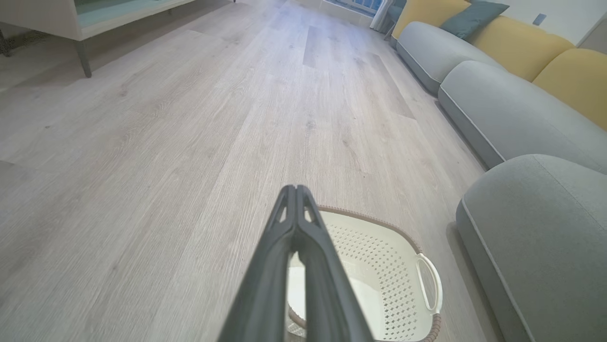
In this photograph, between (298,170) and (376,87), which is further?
(376,87)

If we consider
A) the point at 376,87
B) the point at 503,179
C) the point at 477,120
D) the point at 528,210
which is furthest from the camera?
the point at 376,87

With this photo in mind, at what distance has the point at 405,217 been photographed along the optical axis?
0.780 m

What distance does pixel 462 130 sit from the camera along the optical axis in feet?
4.609

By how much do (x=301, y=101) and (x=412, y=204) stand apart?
700 millimetres

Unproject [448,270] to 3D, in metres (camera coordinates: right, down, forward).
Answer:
(0.436, 0.315, 0.669)

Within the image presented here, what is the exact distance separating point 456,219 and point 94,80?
139.9cm

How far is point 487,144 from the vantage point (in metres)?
1.189

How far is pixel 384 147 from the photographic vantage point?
107.5cm

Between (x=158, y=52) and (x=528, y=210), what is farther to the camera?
(x=158, y=52)

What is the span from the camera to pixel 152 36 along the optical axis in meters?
1.255

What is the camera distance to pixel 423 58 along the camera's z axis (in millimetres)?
1992

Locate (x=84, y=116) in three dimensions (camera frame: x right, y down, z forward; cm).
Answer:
(-69.1, -15.4, 71.4)

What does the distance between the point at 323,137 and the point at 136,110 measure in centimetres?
70.1

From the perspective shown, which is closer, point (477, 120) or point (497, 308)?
point (497, 308)

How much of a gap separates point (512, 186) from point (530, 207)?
0.231 ft

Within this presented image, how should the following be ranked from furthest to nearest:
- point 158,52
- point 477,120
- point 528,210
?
point 477,120
point 158,52
point 528,210

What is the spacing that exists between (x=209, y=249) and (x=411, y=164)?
0.894 m

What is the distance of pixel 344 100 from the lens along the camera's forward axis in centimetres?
132.7

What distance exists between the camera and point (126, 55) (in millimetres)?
1038

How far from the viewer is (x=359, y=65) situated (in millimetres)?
1910

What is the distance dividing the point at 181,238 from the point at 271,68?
3.660ft

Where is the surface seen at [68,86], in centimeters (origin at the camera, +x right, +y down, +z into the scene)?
(-83.4, -28.1, 79.3)
